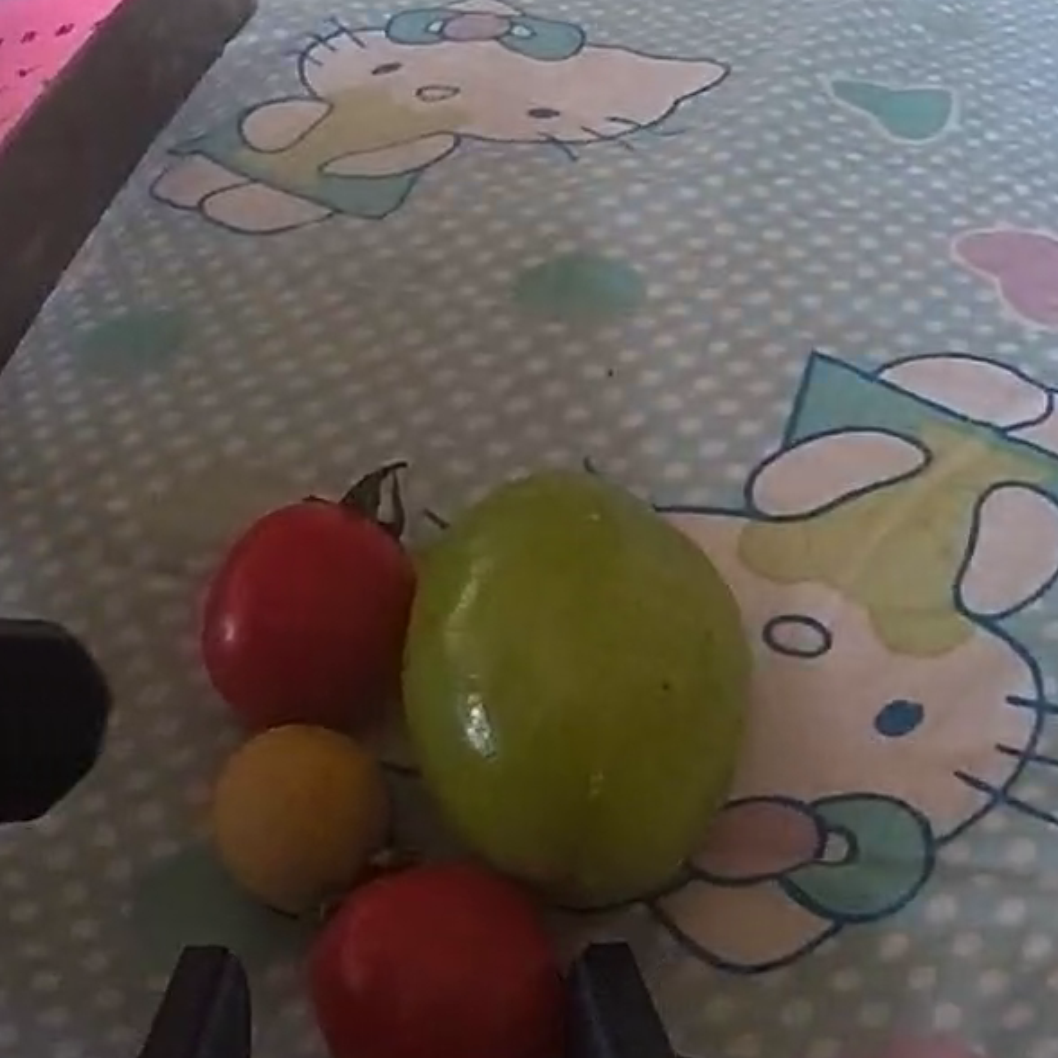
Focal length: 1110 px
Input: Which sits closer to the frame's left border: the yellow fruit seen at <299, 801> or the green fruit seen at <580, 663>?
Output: the yellow fruit
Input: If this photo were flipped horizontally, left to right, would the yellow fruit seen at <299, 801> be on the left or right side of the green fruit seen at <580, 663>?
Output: right
